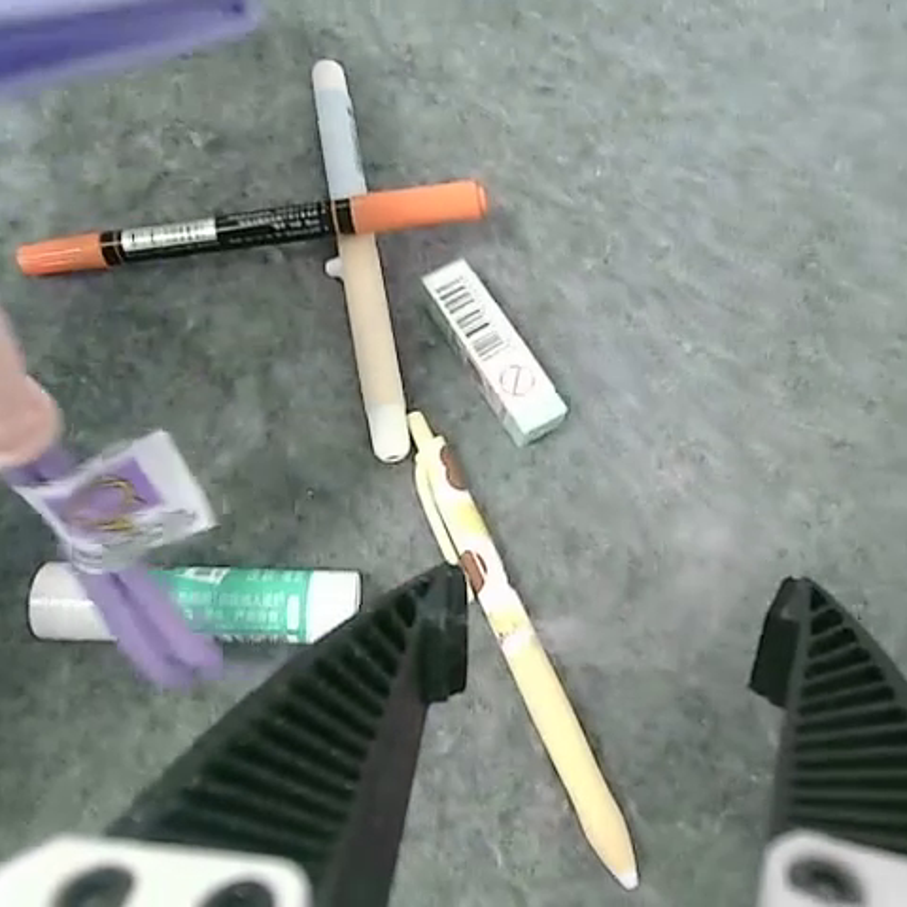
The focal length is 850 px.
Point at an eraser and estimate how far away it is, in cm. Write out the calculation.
Pixel: (492, 352)
Edge pixels: (441, 266), (547, 434)
Apparent size = √((547 - 441)² + (434 - 266)²) = 199 px
Actual size ≈ 6.4 cm
Depth = focal length · actual size / apparent size = 850 · 6.4 / 199 = 27.3 cm
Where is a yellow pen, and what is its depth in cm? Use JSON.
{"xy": [509, 645], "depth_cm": 23.8}
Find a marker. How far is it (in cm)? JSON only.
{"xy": [252, 225], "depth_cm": 26.5}
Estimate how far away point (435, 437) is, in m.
0.262
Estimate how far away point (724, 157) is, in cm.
32.4
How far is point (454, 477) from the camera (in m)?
0.258
